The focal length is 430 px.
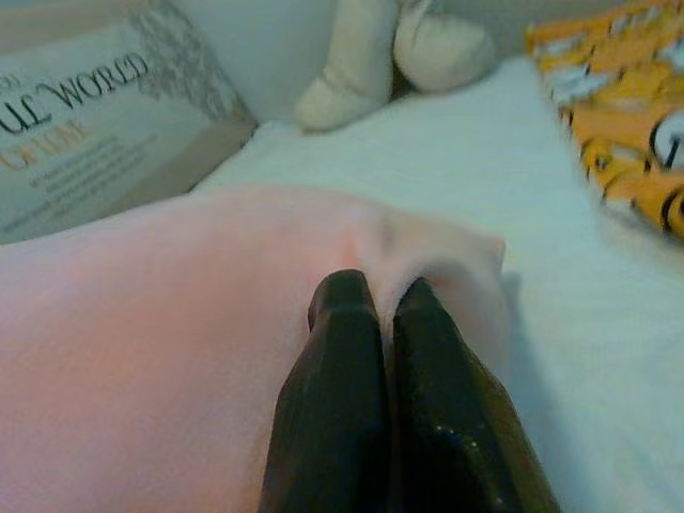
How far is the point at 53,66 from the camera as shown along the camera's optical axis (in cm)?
86.7

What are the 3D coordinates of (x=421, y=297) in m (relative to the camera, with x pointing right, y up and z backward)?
(0.015, -0.008, -0.080)

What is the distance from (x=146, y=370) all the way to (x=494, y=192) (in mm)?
489

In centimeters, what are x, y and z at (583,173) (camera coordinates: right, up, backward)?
(26.8, 9.1, -47.9)

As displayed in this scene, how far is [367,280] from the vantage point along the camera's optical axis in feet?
0.292

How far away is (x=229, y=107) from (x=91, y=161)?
48.8 cm

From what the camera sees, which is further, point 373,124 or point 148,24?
point 148,24

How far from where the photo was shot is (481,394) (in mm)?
62

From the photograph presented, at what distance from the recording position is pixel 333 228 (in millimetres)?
116

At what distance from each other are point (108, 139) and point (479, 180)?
75.7 centimetres

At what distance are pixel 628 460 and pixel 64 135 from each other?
0.975 meters

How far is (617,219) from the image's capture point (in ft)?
1.284

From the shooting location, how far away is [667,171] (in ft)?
1.243

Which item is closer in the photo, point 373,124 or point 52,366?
point 52,366

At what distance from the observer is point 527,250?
0.402 metres

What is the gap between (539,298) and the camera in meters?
0.347

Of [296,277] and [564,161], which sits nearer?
[296,277]
